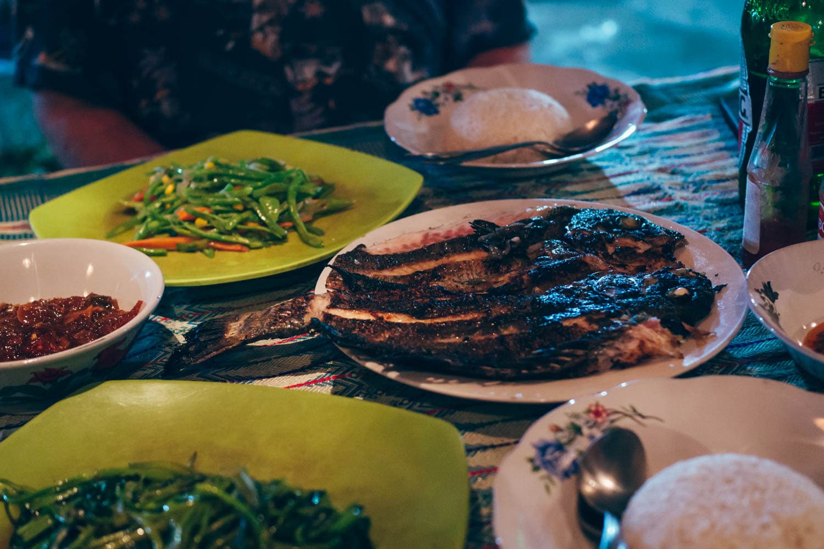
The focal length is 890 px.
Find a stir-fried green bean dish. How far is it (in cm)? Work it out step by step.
Position in the image: (227, 207)
Edges: (106, 235), (350, 202)
Apparent size = sqrt((350 - 106)**2 + (235 - 202)**2) = 246 px
Real size ~ 19.7 cm
Distance = focal length * real size / apparent size = 890 * 19.7 / 246 = 71.3 cm
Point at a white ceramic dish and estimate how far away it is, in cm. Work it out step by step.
Position in the image: (575, 386)
Edges: (318, 284), (743, 320)
Apparent size = sqrt((743 - 318)**2 + (320 - 284)**2) = 427 px
Real size ~ 25.6 cm
Distance = focal length * real size / apparent size = 890 * 25.6 / 427 = 53.4 cm
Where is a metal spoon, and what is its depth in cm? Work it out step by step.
Position in the image: (553, 148)
Edges: (408, 158), (614, 127)
Apparent size = sqrt((614 - 408)**2 + (158 - 127)**2) = 208 px
Real size ~ 17.5 cm
Distance = focal length * real size / apparent size = 890 * 17.5 / 208 = 74.9 cm
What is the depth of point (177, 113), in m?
1.006
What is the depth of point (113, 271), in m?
0.611
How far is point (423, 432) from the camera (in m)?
0.481
